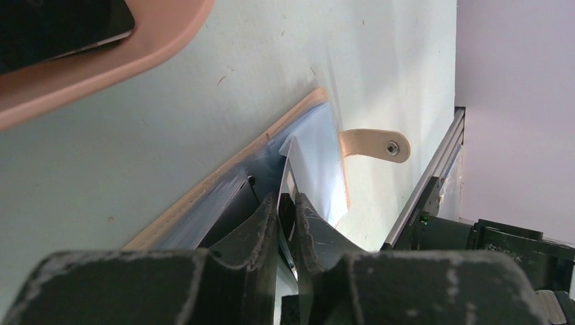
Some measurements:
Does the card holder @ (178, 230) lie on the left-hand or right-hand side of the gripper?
left
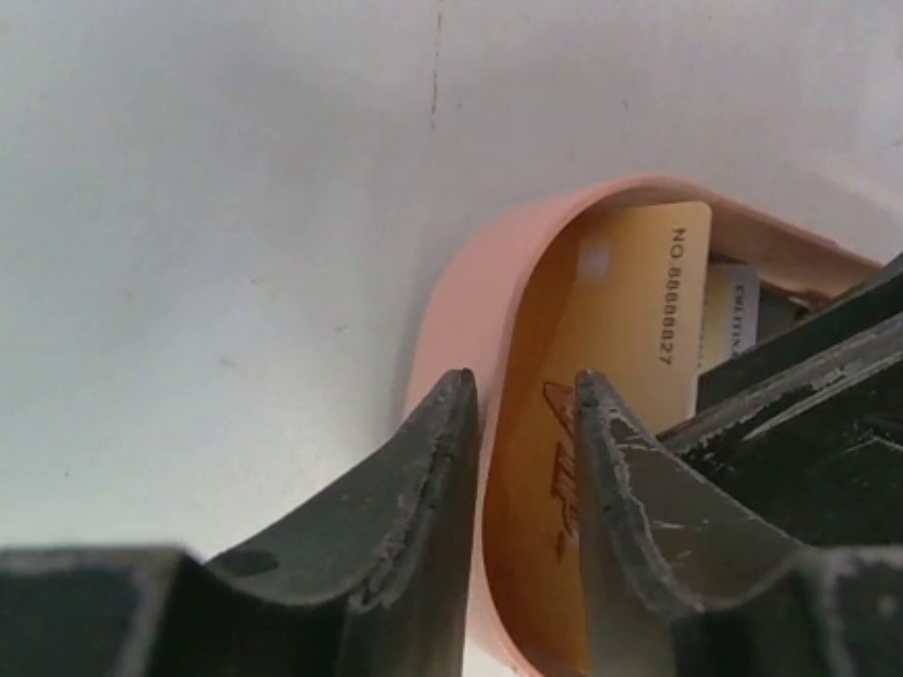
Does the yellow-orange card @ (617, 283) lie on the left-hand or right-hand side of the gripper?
right
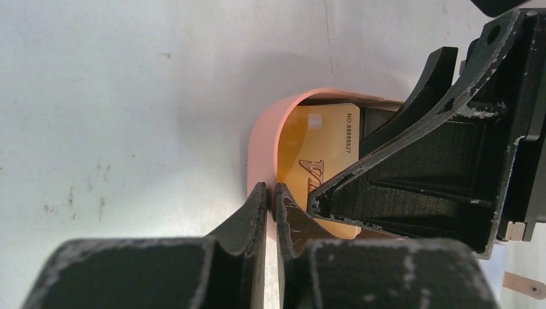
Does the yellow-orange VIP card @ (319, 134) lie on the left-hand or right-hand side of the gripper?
right
